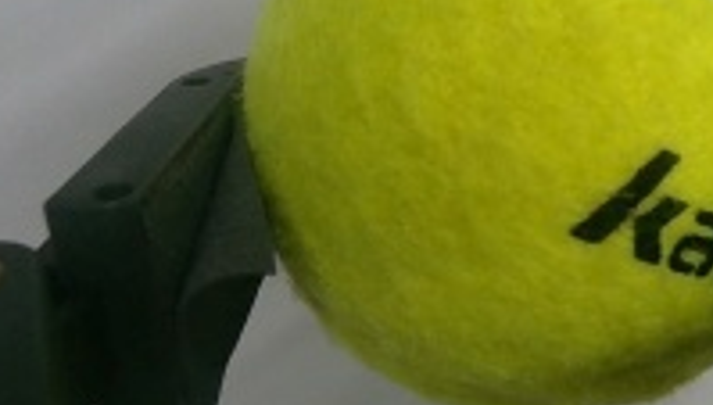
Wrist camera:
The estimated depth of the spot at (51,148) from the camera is 17.1 cm.
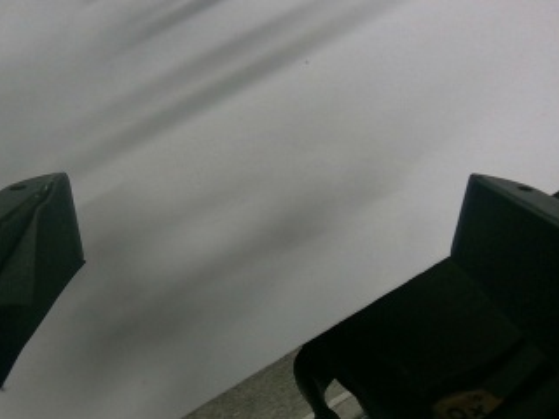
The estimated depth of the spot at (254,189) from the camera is 11.3 cm.
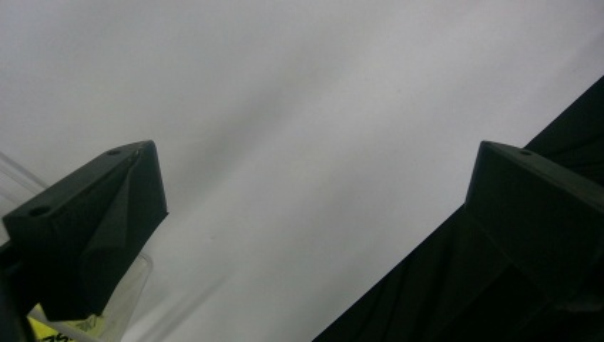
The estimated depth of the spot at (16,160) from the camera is 16.0 cm.
